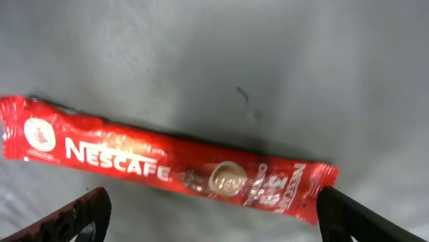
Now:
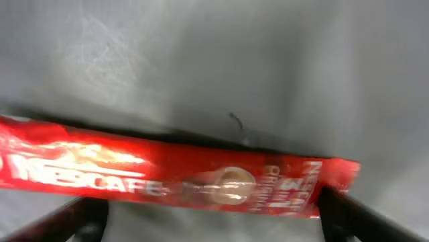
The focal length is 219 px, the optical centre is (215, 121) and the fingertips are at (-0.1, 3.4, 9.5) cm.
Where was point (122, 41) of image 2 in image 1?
[144, 21]
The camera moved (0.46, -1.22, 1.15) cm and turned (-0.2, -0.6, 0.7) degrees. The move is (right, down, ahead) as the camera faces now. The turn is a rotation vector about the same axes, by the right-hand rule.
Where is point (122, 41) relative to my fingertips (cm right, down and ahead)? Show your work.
In image 1: (144, 21)
Lens distortion: small
Without the rotation = (144, 21) rotated by (0.2, 0.6, -0.7) degrees = (145, 21)
Shift in x = 145 - 122 = 23 px
Pixels from centre = 145 - 215 = -70 px
Depth = (focal length × move right - pixels from centre × move ahead) / shift = (219 × 0.46 - (-70) × 1.15) / 23 = (100.74 - (-80.5)) / 23 = 181.24 / 23 = 7.9 cm
Right of the camera = (x - centre x) × depth / focal length = (122 - 215) × 7.9 / 219 = -3.4 cm
Down from the camera = (y - centre y) × depth / focal length = (41 - 121) × 7.9 / 219 = -2.9 cm
Offset = (right, down, depth) - fingertips = (-3.4, -2.9, 7.9) - (-0.1, 3.4, 9.5) = (-3.3, -6.3, -1.6) cm
Between the fingers? no
